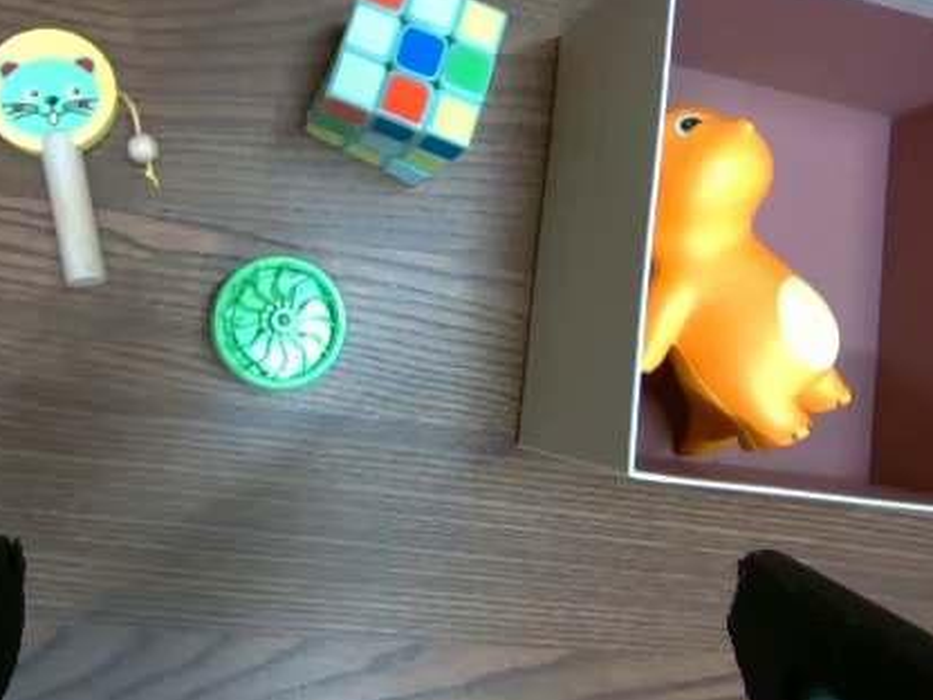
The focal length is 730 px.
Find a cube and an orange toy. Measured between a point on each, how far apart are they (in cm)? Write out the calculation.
Cube: pixel (395, 108), depth ~ 26.2 cm
Orange toy: pixel (745, 324), depth ~ 27.9 cm
Difference in the image plane ~ 15.6 cm
Depth difference = 27.9 - 26.2 = 1.7 cm
Total distance = sqrt(difference in the image plane**2 + depth difference**2) = sqrt(15.6**2 + 1.7**2) = 15.7 cm
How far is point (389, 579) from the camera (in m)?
0.306
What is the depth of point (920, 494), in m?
0.305
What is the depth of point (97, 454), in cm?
28.5
